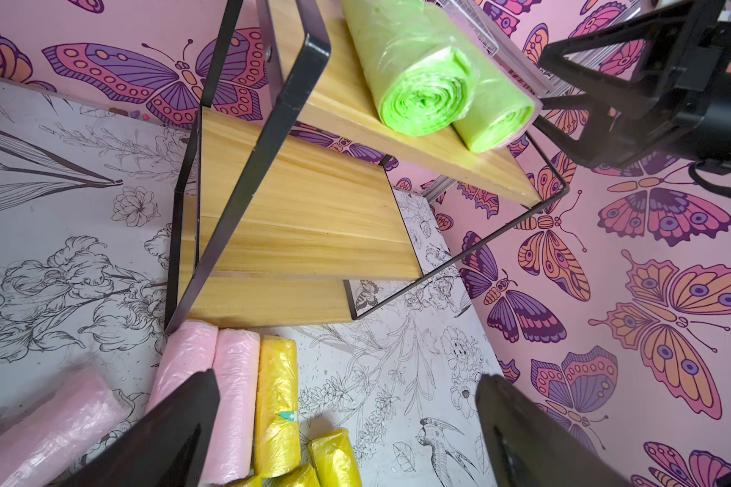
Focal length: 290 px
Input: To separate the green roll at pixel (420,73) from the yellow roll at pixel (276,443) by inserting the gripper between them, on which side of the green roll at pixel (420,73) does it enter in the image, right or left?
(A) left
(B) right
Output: (A) left
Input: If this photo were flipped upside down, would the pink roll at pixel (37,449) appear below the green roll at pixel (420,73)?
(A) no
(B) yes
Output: (A) no
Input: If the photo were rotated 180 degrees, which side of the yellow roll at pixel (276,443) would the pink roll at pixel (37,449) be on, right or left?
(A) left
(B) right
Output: (B) right
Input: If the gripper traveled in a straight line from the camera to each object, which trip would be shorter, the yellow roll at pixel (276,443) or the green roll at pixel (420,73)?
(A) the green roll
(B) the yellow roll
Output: (A) the green roll
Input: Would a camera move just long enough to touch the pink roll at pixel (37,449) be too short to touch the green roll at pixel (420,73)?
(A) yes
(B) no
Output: (B) no
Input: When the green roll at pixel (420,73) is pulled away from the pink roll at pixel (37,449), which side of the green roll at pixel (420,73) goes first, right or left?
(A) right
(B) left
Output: (A) right
